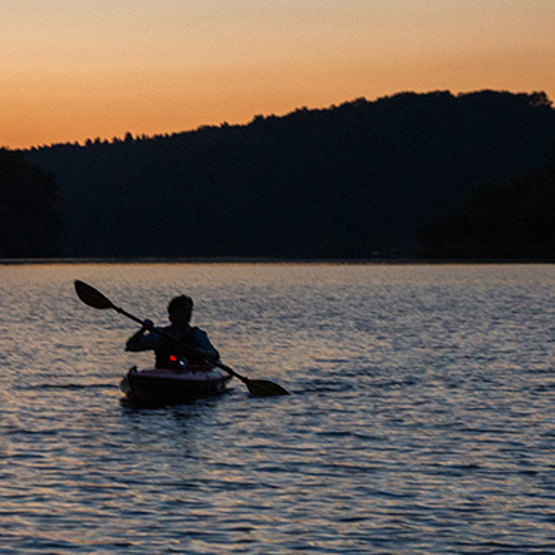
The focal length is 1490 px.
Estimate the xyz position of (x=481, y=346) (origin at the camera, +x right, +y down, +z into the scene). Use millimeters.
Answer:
(5542, 1877, 40232)

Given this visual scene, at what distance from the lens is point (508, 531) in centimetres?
1279

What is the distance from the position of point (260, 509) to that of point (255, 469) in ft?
9.20

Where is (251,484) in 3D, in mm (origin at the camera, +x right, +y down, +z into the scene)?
(-275, 2202, 15849)

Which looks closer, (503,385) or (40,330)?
(503,385)

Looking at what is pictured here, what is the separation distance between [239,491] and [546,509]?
325 cm

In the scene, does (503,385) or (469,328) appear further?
(469,328)

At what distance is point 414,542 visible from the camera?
12392 millimetres

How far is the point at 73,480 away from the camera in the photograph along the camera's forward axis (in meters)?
16.3

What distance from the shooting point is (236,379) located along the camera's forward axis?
26799mm

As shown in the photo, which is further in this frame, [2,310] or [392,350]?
[2,310]

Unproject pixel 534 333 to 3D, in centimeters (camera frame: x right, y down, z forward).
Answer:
(806, 174, 4629)

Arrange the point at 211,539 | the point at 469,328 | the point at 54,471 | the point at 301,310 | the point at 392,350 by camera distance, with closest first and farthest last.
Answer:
the point at 211,539 < the point at 54,471 < the point at 392,350 < the point at 469,328 < the point at 301,310

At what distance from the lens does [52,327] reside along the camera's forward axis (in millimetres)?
53806

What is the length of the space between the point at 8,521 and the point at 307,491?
320cm

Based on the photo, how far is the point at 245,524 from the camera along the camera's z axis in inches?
526

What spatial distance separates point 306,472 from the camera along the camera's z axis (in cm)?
1667

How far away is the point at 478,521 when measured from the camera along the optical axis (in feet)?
43.8

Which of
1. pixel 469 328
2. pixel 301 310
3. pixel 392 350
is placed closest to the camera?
pixel 392 350

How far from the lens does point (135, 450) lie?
61.9 ft

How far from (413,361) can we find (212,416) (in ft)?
42.3

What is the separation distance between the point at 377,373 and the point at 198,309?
40.6m

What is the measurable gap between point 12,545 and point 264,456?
610 centimetres
